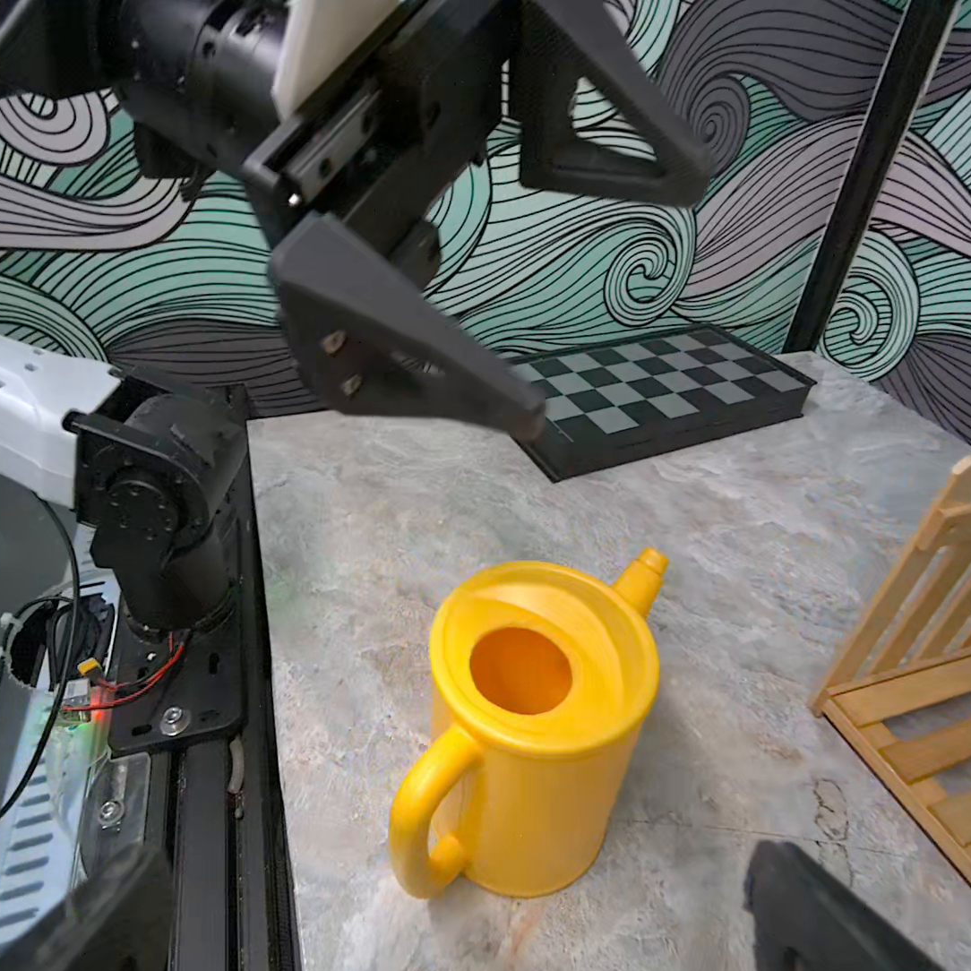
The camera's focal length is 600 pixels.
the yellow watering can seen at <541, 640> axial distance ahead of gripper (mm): 146
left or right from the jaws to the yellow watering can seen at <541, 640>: right
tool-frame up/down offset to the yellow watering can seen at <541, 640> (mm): 64 down
